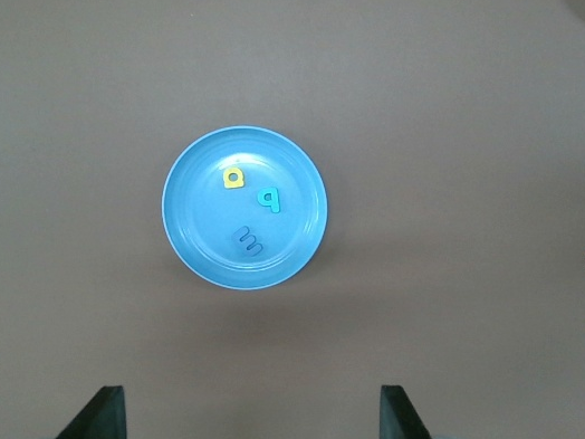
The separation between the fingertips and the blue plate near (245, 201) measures 15 in.
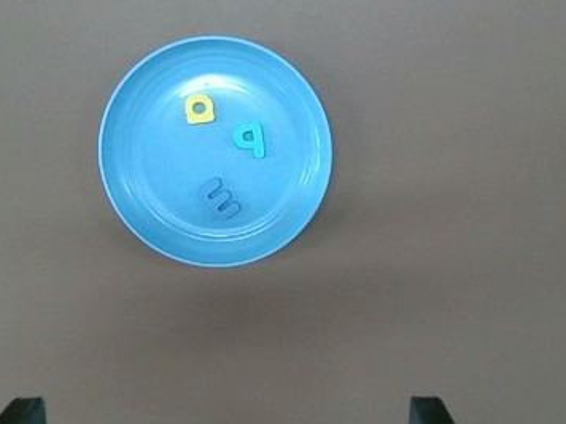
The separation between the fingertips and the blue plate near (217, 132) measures 15 in.
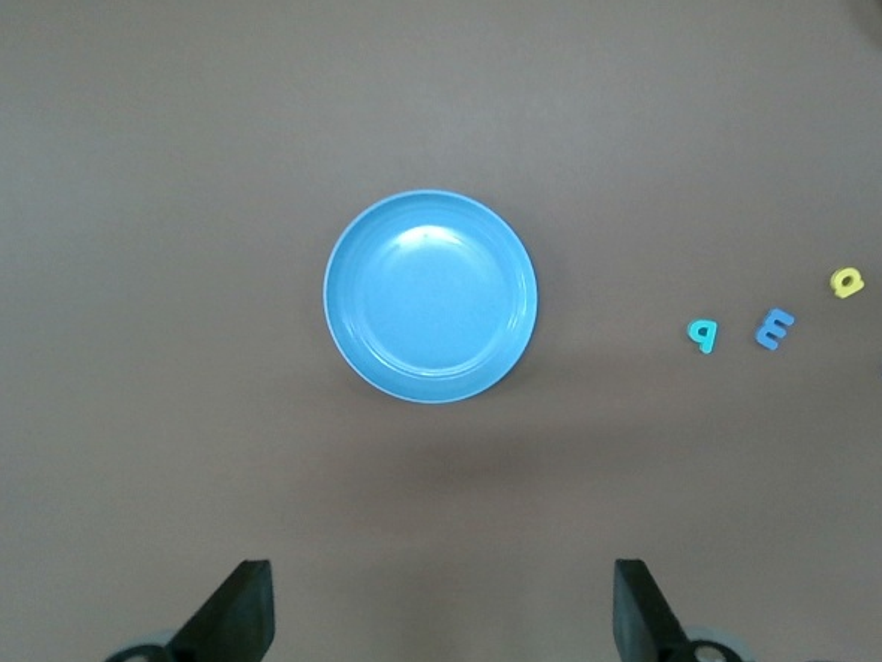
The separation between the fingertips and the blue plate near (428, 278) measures 16 in.
